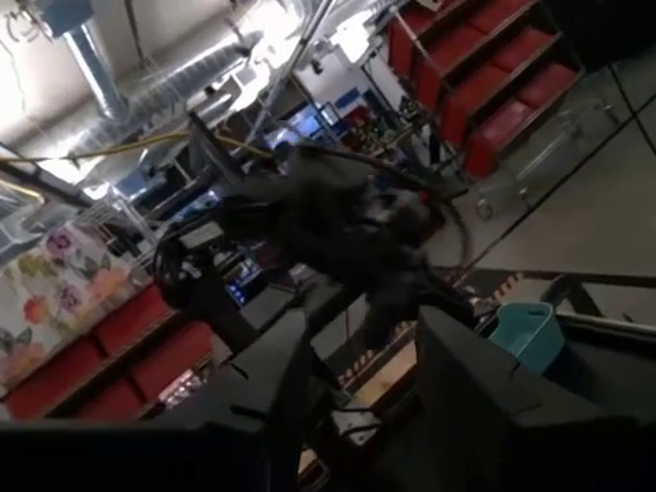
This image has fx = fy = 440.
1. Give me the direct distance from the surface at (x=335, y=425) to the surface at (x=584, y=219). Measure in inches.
About 98.8 inches.
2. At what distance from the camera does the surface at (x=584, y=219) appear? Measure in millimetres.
About 2685 millimetres.
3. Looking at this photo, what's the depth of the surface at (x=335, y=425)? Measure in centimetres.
About 74.0 centimetres.
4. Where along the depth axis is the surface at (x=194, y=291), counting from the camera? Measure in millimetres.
About 637 millimetres.
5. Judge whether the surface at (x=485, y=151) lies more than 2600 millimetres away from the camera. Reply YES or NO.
YES.
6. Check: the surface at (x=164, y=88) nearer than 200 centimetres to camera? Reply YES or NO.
NO.
